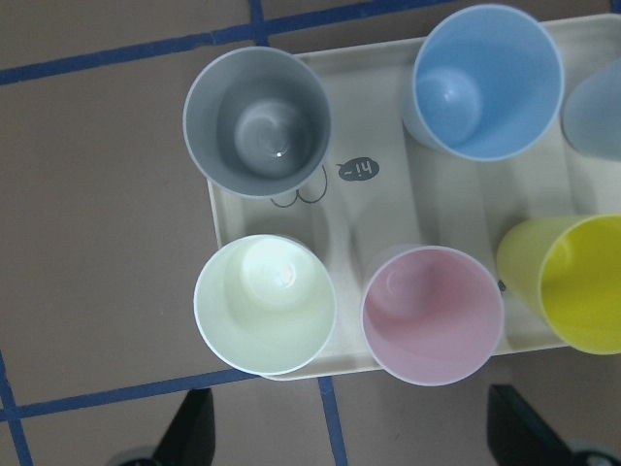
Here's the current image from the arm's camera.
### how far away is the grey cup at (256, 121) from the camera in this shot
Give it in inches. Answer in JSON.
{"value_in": 11.9}

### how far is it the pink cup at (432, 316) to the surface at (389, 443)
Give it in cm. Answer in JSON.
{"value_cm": 11.7}

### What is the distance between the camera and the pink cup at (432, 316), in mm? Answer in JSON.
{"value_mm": 284}

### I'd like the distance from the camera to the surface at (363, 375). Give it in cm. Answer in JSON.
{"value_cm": 32.7}

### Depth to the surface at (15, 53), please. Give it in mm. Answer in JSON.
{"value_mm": 301}

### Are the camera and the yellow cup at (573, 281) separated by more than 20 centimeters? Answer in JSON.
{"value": true}

